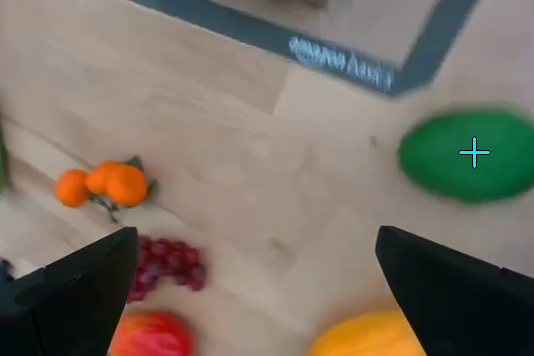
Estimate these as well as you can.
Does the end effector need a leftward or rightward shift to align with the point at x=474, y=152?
right

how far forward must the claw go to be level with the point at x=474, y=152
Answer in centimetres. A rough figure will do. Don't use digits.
ten centimetres

